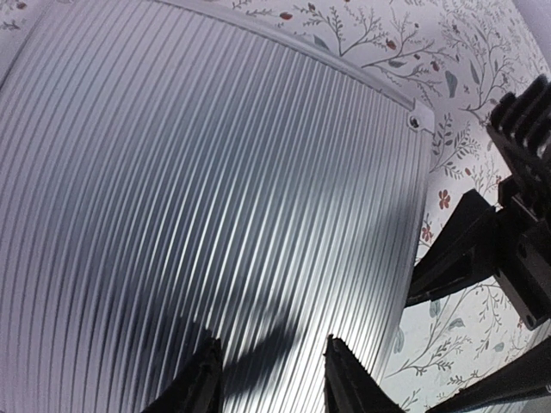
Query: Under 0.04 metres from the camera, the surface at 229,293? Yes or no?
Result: No
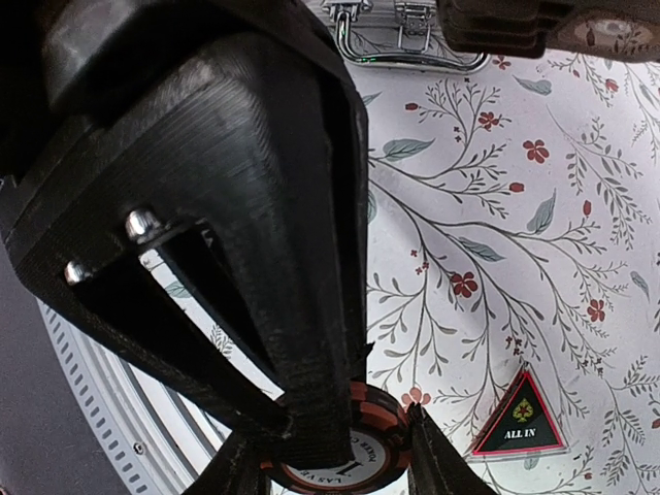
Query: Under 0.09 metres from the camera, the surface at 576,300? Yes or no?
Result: No
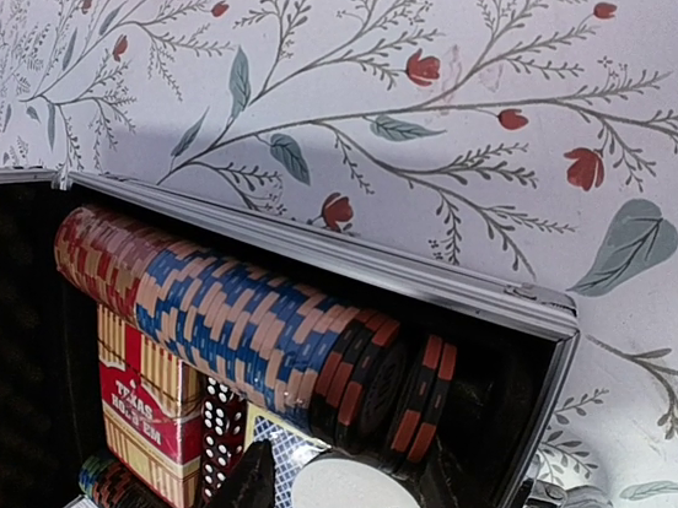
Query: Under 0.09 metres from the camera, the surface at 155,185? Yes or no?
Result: No
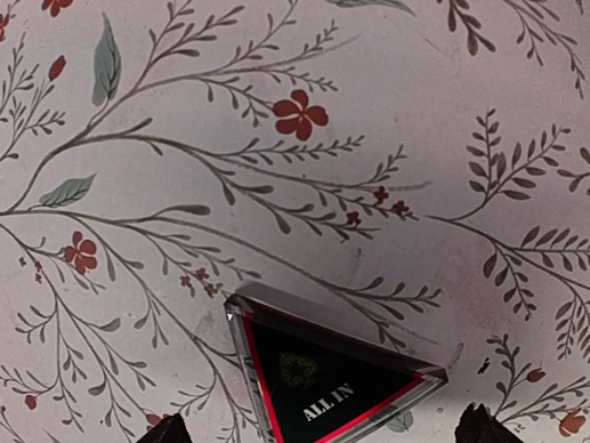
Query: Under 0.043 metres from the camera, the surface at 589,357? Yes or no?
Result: No
